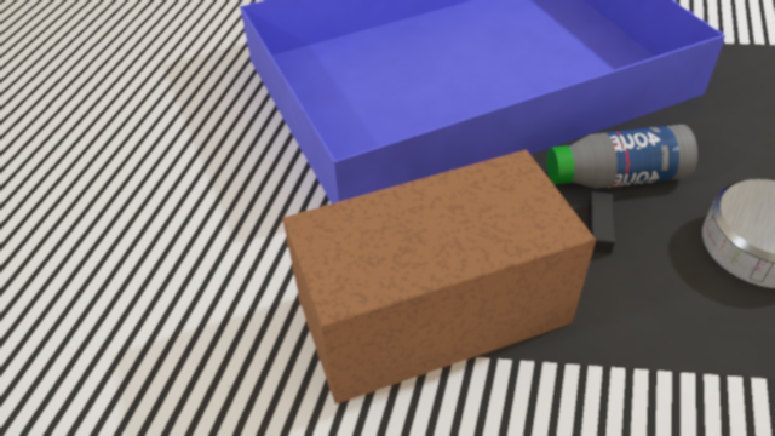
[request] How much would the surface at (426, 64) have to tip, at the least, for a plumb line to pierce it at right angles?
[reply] 0°
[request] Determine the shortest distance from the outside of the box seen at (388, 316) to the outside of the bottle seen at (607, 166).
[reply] 5.6 cm
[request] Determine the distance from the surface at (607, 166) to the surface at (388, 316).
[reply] 24.6 cm
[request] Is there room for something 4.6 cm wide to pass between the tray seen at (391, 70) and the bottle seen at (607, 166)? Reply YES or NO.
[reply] NO
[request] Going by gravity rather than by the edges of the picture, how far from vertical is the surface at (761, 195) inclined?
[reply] 90°
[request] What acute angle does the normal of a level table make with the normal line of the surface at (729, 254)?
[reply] 90°
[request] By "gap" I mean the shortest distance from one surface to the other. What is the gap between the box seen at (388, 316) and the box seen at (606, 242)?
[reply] 4.5 cm
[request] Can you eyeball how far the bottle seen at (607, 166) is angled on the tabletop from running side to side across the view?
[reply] 7°
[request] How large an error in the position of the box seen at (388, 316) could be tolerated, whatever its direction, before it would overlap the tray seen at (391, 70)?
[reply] 6.5 cm
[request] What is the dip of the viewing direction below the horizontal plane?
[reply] 47°
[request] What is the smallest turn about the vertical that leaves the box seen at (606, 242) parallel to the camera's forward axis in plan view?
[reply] 12°
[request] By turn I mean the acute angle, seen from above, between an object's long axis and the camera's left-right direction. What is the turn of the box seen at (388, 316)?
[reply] 20°
